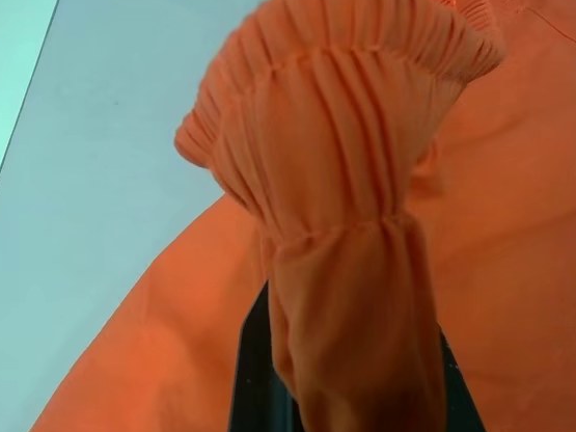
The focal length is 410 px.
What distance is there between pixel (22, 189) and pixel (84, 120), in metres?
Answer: 0.070 m
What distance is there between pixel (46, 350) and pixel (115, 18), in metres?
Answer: 0.297 m
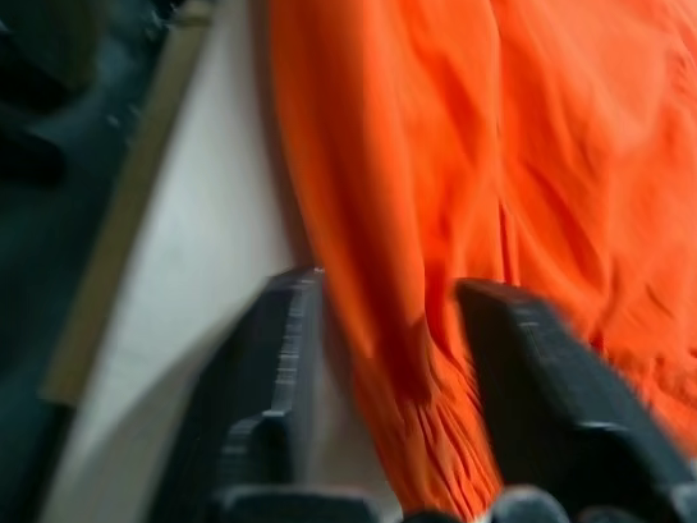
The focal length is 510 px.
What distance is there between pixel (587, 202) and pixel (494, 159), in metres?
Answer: 0.036 m
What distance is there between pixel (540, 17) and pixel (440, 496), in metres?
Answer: 0.135 m
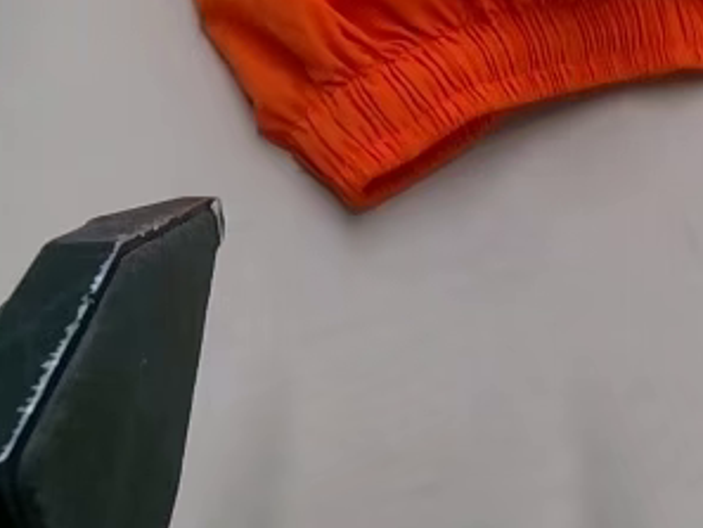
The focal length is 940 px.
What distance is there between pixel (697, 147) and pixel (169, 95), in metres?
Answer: 0.147 m
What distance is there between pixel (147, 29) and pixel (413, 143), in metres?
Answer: 0.092 m
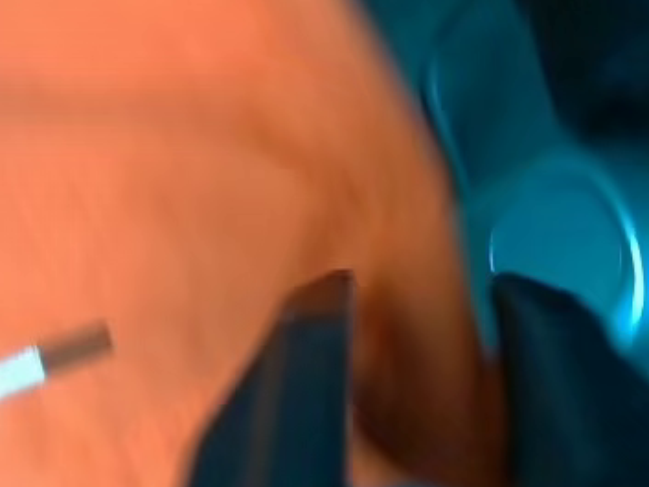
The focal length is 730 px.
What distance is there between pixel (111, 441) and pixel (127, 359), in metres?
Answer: 0.018 m
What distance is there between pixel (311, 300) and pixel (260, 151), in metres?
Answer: 0.033 m
